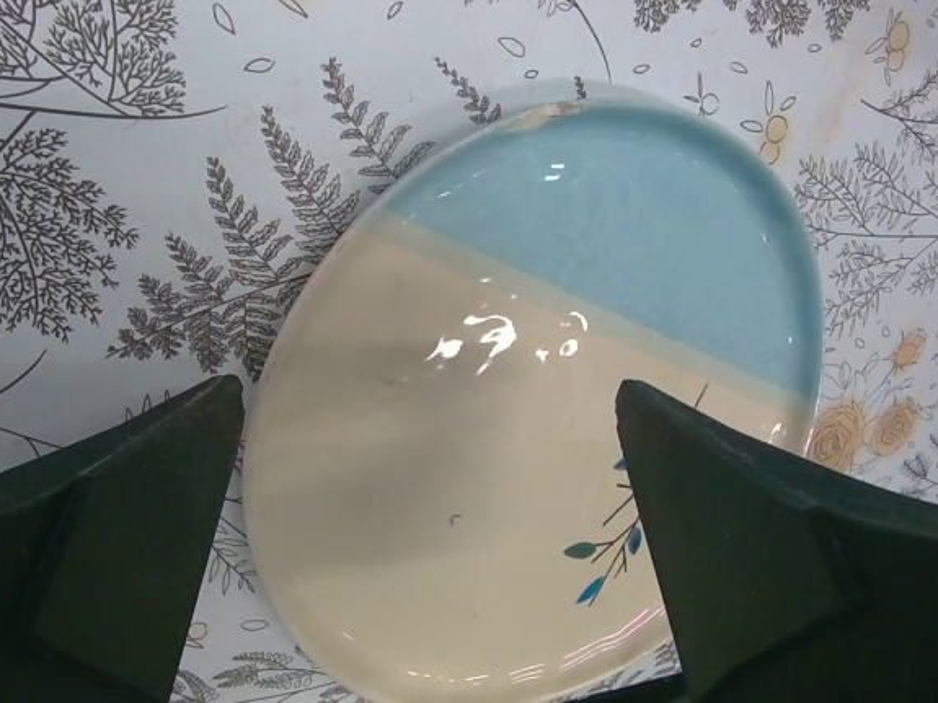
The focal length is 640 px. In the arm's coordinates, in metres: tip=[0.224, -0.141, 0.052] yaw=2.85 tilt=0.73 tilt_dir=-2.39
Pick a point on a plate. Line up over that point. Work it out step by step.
Plate: at (444, 530)
Going straight down, the gripper lands at: (385, 356)
Offset right in the image ≈ 0.018 m
Offset up in the image ≈ -0.060 m
Image right, in the arm's axes = (cos(yaw), sin(yaw)) = (cos(2.85), sin(2.85)) = (-0.958, 0.287)
Image up, in the arm's axes = (-sin(yaw), cos(yaw)) = (-0.287, -0.958)
Move = offset right × image right + offset up × image up = 0.018 × (-0.958, 0.287) + (-0.060) × (-0.287, -0.958) = (0.000, 0.063) m
Target = tip + move = (0.224, -0.141) + (0.000, 0.063) = (0.224, -0.078) m
Distance to move = √(0.000² + 0.063²) = 0.063 m
Lined up before moving (within 0.02 m)? 0.063 ≥ 0.02, so no
